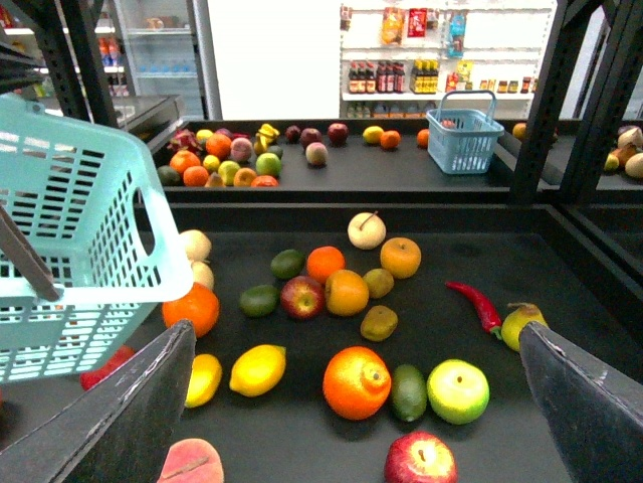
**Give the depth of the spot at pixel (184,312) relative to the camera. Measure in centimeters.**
65.1 cm

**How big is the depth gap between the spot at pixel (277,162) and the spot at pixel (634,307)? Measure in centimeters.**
61.8 cm

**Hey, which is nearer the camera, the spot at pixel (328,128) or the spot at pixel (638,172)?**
the spot at pixel (638,172)

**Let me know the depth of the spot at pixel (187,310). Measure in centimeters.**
65.2 cm

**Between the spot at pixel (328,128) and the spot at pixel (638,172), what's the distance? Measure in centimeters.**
114.7 cm

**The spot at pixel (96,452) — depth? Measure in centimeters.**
6.4 cm

